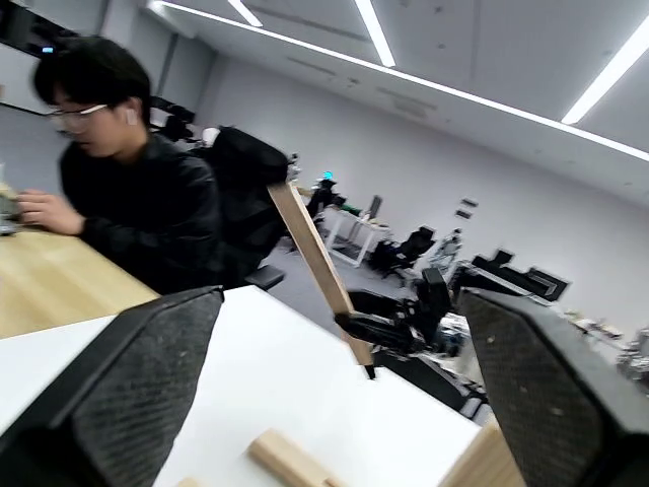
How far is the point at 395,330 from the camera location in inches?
14.07

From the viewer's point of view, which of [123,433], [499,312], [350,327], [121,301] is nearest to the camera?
[123,433]

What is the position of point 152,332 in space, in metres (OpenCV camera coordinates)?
(-0.037, 0.013, 0.062)

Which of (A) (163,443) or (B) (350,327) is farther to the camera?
(B) (350,327)

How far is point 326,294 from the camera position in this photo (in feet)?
1.154

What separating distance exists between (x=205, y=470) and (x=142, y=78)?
80.0 centimetres

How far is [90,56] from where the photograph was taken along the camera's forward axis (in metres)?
0.612

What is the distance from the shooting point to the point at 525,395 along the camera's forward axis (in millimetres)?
65

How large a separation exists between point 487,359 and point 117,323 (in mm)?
87

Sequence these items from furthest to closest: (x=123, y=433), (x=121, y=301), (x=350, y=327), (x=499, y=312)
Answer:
1. (x=121, y=301)
2. (x=350, y=327)
3. (x=499, y=312)
4. (x=123, y=433)

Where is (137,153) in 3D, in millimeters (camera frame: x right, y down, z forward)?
(-501, -288, 781)

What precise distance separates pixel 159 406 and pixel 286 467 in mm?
354

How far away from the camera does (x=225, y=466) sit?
0.339 m

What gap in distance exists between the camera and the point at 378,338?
357 mm

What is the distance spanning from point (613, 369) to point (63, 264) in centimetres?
78.1

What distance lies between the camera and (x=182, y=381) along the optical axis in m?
0.073

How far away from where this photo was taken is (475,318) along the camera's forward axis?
0.087 metres

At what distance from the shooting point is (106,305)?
0.532 m

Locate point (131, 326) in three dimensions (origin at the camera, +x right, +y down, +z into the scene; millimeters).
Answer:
(-40, 12, 60)

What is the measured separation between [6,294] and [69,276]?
109 millimetres

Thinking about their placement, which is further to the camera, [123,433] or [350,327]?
[350,327]

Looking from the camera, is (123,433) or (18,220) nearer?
(123,433)

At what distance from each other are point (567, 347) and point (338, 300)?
11.79 inches
